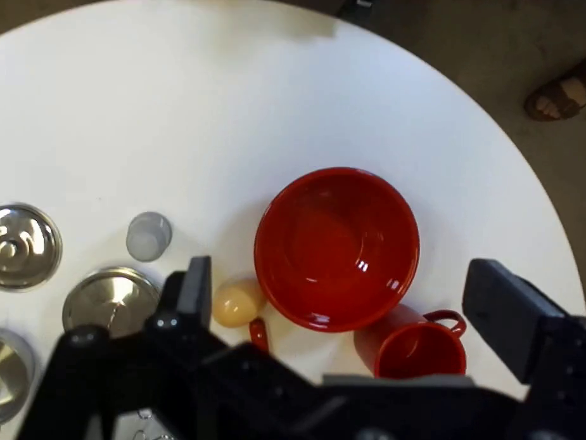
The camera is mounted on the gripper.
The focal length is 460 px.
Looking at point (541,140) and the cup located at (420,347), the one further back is point (541,140).
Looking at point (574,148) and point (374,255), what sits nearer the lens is point (374,255).
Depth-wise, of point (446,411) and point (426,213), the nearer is point (446,411).
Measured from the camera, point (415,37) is 130.7 cm away.
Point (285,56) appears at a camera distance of 48.7 cm.
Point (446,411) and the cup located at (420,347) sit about 46.2 cm from each other.
